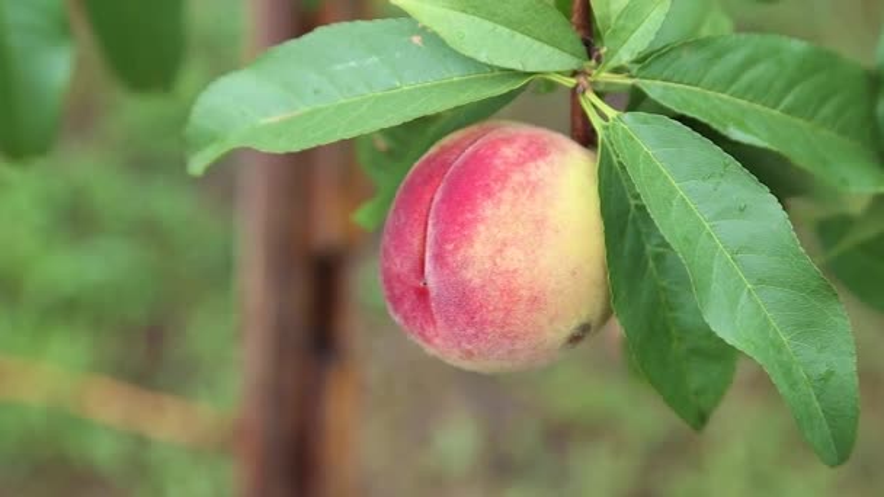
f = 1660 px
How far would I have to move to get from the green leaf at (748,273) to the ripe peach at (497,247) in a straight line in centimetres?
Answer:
6.8
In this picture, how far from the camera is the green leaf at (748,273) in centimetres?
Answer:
42.1
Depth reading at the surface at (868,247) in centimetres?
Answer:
52.5
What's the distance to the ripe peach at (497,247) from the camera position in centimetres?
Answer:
44.8
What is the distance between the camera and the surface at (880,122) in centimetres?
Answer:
47.9
